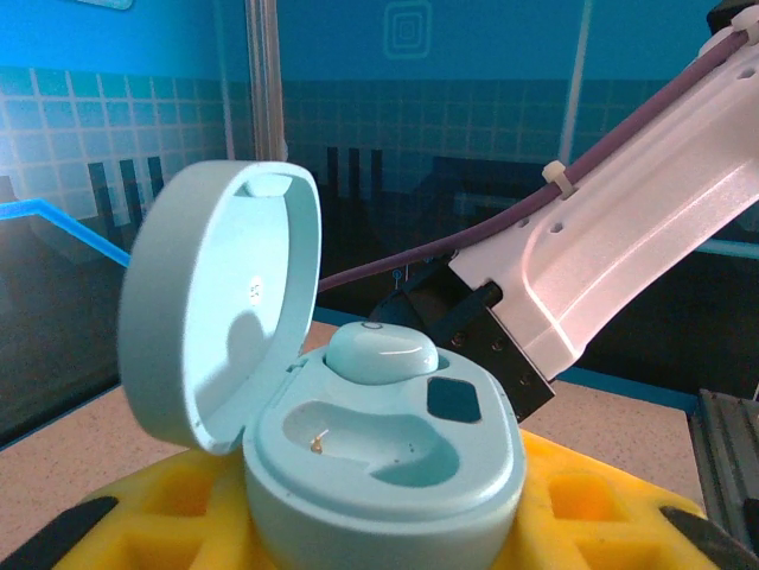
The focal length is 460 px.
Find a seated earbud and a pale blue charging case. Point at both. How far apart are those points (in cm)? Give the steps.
Seated earbud: at (370, 353), depth ~ 8.8 cm
Pale blue charging case: at (386, 463), depth ~ 7.0 cm
Offset in the image plane ~ 1.4 cm
Depth offset = 8.8 - 7.0 = 1.8 cm
Total distance = sqrt(offset in the image plane**2 + depth offset**2) = sqrt(1.4**2 + 1.8**2) = 2.3 cm
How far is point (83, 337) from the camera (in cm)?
60.6
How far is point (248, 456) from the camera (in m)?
0.066
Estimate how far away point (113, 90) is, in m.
0.585
